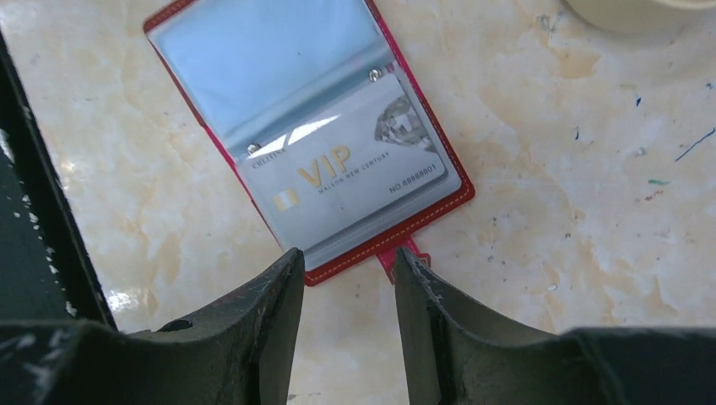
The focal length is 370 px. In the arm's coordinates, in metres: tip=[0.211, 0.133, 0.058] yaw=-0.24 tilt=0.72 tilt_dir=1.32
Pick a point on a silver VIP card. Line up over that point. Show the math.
Silver VIP card: at (346, 172)
Going straight down, the gripper lands at: (348, 236)
Error right in the picture ~ -0.002 m
Error up in the picture ~ 0.032 m
Picture right, in the arm's axes = (cos(yaw), sin(yaw)) = (cos(-0.24), sin(-0.24)) = (0.971, -0.238)
Picture up, in the arm's axes = (-sin(yaw), cos(yaw)) = (0.238, 0.971)
Move = error right * picture right + error up * picture up = -0.002 * (0.971, -0.238) + 0.032 * (0.238, 0.971) = (0.006, 0.032) m
New position = tip + move = (0.211, 0.133) + (0.006, 0.032) = (0.217, 0.165) m
Length of the move = sqrt(0.006**2 + 0.032**2) = 0.033 m
Lined up to begin with (within 0.02 m)? 0.033 >= 0.02, so no
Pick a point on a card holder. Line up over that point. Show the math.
Card holder: at (279, 84)
Going straight down, the gripper lands at: (348, 236)
Error right in the picture ~ -0.034 m
Error up in the picture ~ 0.074 m
Picture right, in the arm's axes = (cos(yaw), sin(yaw)) = (cos(-0.24), sin(-0.24)) = (0.971, -0.238)
Picture up, in the arm's axes = (-sin(yaw), cos(yaw)) = (0.238, 0.971)
Move = error right * picture right + error up * picture up = -0.034 * (0.971, -0.238) + 0.074 * (0.238, 0.971) = (-0.015, 0.080) m
New position = tip + move = (0.211, 0.133) + (-0.015, 0.080) = (0.196, 0.213) m
Length of the move = sqrt((-0.015)**2 + 0.080**2) = 0.081 m
Lined up to begin with (within 0.02 m)? 0.081 >= 0.02, so no
